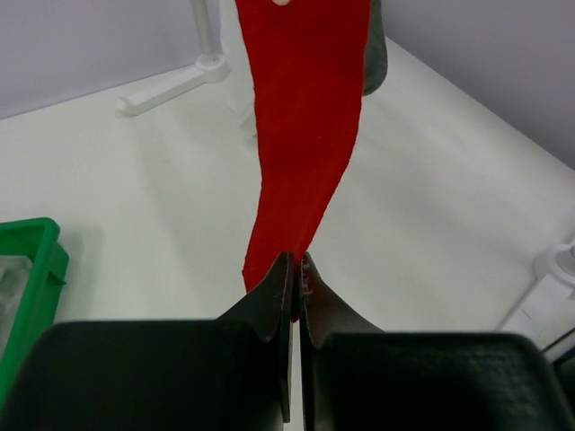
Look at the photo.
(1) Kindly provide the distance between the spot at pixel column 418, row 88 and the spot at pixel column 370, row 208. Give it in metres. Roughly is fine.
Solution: ~0.30 m
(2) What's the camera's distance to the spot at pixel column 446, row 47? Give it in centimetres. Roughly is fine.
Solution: It's about 66 cm away.
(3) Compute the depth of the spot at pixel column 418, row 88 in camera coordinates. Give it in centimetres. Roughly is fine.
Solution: It's about 63 cm away.
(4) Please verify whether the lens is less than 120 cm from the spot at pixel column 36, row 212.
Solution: Yep
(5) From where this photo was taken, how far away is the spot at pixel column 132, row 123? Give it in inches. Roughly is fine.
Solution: It's 23 in away.
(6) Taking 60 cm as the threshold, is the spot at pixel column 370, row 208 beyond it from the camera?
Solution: Nope
